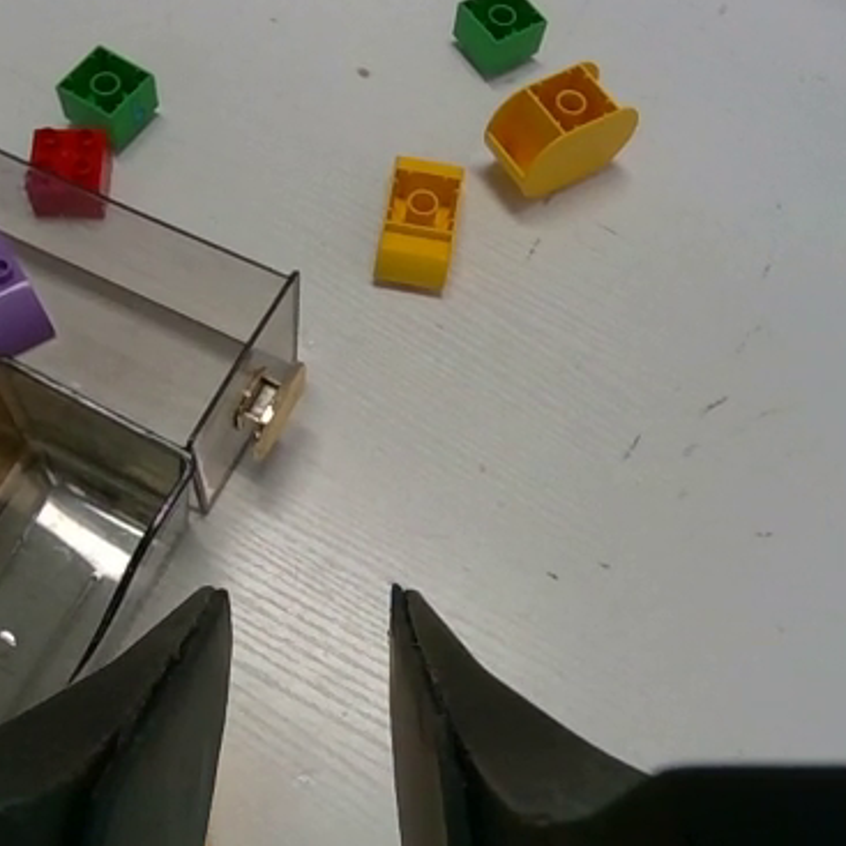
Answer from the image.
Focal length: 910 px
[request] Say whether the green cube at pixel (496, 26) is less than 30 cm from the pincer tips.
[reply] no
